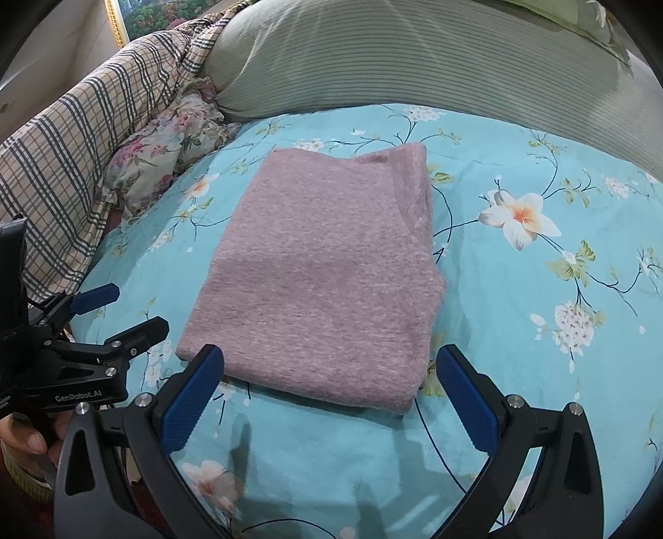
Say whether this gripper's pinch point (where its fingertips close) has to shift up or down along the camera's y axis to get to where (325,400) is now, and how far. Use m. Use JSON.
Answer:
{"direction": "down", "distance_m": 0.055}

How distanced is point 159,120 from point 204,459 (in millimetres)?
764

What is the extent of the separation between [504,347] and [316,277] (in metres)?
0.17

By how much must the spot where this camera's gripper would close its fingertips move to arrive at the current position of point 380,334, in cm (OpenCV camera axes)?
(3.7, 0.8, 4.9)

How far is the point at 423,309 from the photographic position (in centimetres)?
16.6

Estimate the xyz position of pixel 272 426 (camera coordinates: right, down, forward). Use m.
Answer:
(-0.044, 0.121, 0.171)

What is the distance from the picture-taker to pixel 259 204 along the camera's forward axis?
283 mm

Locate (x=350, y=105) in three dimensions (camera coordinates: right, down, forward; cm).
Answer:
(5.3, -38.1, 48.6)

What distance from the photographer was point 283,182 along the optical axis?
0.30m

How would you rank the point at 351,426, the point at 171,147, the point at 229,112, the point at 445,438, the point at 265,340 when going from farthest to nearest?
the point at 229,112
the point at 171,147
the point at 265,340
the point at 351,426
the point at 445,438

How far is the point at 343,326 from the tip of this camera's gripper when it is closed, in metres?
0.06

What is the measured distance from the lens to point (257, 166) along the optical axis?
1.483 ft

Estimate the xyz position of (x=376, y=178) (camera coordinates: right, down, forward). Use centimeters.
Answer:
(5.7, -11.2, 28.4)

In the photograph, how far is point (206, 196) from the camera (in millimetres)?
447

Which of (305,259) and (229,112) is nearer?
(305,259)

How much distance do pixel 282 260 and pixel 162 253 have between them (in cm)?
27.9

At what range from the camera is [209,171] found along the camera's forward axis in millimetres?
521

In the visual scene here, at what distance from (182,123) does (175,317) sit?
56.2 centimetres

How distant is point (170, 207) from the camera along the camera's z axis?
1.552 feet

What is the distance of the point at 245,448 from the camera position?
6.32 inches

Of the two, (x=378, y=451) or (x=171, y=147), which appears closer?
(x=378, y=451)

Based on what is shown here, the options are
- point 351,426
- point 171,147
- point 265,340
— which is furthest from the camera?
point 171,147

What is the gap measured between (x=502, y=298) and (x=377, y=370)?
135mm

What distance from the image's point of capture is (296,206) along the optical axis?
0.27 meters

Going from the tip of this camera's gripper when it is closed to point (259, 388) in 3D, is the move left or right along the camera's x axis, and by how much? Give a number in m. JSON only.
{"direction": "left", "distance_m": 0.059}

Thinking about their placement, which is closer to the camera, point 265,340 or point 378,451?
point 378,451

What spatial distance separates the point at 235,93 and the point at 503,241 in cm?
73.6
